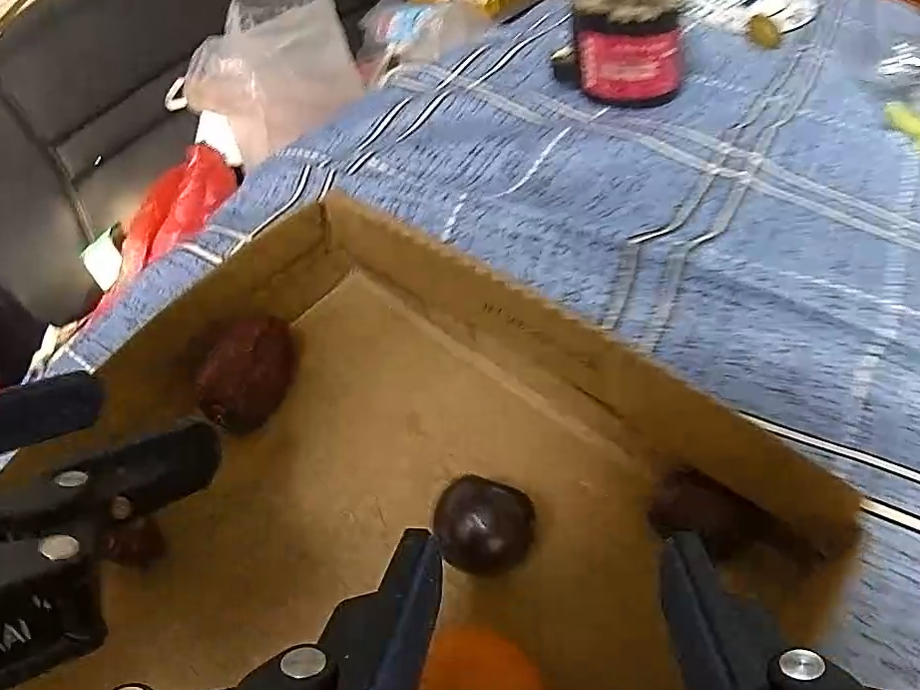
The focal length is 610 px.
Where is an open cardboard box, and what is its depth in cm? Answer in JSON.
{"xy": [516, 311], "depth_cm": 16.9}
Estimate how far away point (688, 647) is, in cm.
9.0
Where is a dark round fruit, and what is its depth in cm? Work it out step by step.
Pixel: (483, 522)
Edges: (432, 513), (534, 543)
Span in pixels = sqrt((534 - 432)^2 + (543 - 513)^2) = 106 px
Actual span ≈ 2.7 cm
Distance = focal length * actual span / span in pixels = 610 * 2.7 / 106 = 15.5 cm
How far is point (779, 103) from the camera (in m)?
0.286
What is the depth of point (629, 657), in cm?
14.2
